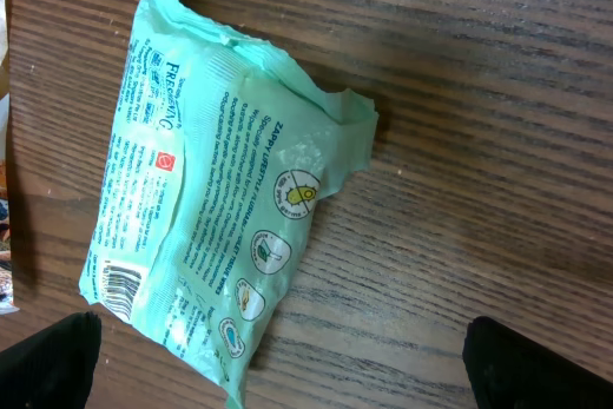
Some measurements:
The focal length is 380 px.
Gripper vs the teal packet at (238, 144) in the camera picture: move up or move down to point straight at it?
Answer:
Up
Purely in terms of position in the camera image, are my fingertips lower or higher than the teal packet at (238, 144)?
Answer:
Lower
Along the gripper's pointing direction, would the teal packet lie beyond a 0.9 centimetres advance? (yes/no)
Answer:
Yes
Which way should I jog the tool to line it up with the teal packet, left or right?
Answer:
Left
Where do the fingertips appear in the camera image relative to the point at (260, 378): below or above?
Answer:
Above
